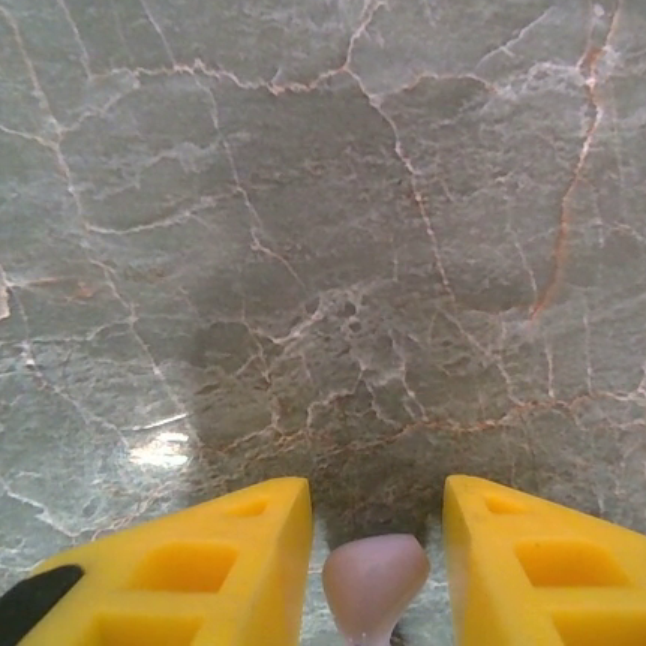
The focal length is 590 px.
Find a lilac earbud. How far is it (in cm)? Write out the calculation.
Position in the image: (373, 577)
Edges: (327, 600), (423, 584)
Apparent span = √((423 − 327)² + (600 − 584)²) = 97 px
Real span ≈ 1.5 cm
Depth = focal length × real span ÷ apparent span = 590 × 1.5 ÷ 97 = 9.1 cm
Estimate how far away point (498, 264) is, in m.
0.084
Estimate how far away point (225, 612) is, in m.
0.055
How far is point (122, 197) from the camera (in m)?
0.080
